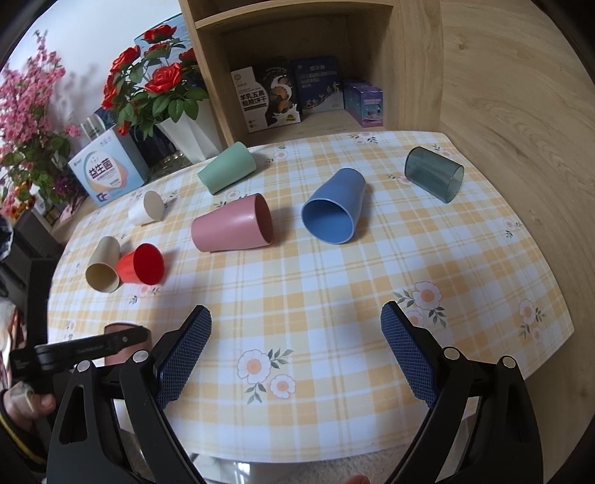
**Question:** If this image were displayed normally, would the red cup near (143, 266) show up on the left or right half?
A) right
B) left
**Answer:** B

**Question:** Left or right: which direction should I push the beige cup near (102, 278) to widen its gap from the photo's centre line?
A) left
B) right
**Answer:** A

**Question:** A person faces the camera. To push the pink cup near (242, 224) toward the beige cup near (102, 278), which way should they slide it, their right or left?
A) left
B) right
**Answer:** B

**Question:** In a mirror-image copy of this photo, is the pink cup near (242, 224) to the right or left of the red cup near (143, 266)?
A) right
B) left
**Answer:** B

